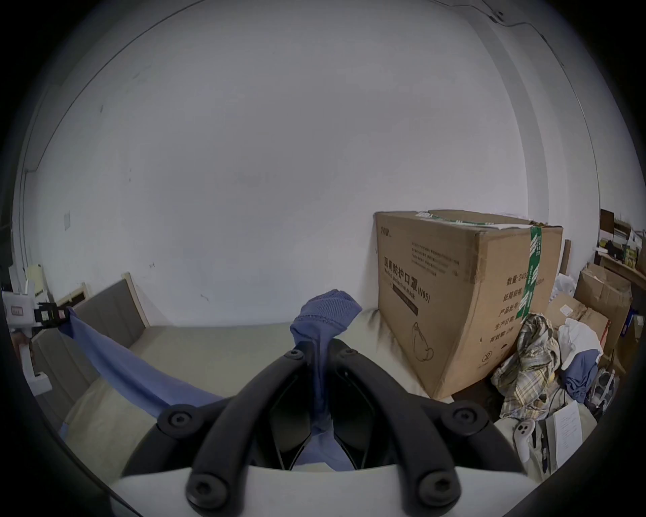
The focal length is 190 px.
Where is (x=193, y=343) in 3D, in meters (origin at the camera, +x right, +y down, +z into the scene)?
(-0.647, 0.422, 0.756)

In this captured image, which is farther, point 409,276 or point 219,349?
point 219,349

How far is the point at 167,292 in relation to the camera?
34.26 inches

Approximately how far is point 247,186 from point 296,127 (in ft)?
1.140

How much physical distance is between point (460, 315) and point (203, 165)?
3.635 ft

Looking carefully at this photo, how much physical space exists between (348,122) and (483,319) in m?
0.894

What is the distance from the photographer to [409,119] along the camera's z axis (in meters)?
0.723

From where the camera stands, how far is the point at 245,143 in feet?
2.359

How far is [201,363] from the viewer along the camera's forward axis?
62.8 centimetres

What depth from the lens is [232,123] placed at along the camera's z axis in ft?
2.237

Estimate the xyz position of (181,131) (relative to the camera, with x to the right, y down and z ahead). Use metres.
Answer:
(-0.729, -0.657, 0.653)

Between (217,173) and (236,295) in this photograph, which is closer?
(217,173)

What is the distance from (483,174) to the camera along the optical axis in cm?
81.4

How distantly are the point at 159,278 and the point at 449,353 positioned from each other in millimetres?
1356

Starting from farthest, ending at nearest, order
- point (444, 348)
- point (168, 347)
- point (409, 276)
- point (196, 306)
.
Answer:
point (196, 306) > point (168, 347) > point (409, 276) > point (444, 348)

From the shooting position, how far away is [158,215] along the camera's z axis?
29.80 inches

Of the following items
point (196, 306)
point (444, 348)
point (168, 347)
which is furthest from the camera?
point (196, 306)

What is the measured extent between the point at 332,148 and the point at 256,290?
75.6cm

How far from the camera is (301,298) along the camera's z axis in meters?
0.935

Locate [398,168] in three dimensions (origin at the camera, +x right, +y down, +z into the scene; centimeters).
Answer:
(35.8, -43.1, 79.6)

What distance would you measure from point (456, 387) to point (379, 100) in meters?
1.190

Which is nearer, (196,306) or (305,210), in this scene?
(305,210)

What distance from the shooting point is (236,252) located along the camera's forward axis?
849mm
